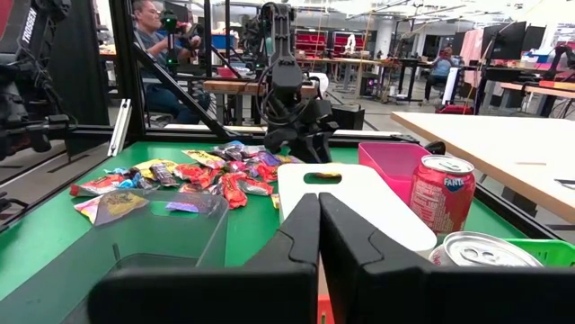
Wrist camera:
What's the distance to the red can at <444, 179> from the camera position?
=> 31.0 cm
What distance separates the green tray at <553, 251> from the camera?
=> 31.1 cm
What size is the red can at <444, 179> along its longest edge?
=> 9.1 cm
